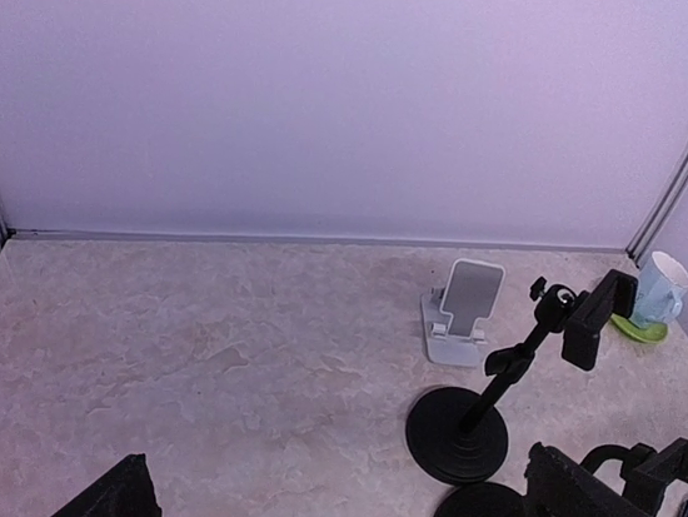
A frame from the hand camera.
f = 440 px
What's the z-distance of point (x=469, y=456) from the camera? About 396 millimeters.
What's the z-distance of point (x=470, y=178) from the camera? About 638 millimeters.
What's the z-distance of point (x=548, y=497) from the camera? About 81 millimeters.
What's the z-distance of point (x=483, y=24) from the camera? About 481 millimeters.
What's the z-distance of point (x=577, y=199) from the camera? About 707 millimeters.
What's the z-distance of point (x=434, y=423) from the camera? About 420 millimeters.
